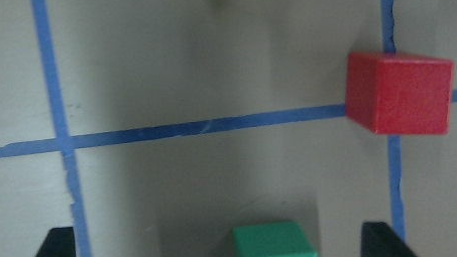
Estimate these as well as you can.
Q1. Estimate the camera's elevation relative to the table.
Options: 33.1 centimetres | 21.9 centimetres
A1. 33.1 centimetres

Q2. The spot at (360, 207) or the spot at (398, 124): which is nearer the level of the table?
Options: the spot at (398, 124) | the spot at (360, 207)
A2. the spot at (360, 207)

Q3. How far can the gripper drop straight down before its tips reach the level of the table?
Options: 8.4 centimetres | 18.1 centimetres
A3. 18.1 centimetres

